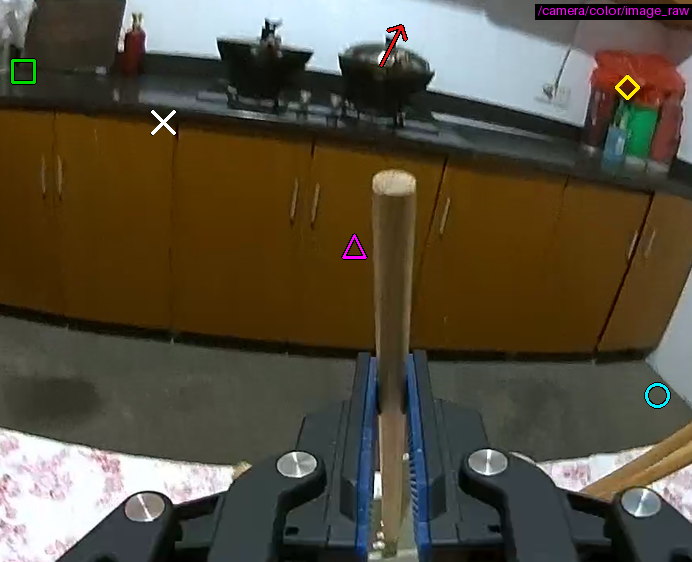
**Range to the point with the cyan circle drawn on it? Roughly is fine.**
1.7 metres.

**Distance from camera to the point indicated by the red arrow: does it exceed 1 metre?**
Yes.

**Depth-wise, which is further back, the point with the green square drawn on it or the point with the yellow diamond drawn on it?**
The point with the yellow diamond drawn on it.

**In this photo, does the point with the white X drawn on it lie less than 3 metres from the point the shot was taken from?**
Yes.

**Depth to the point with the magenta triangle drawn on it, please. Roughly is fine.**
1.5 metres.

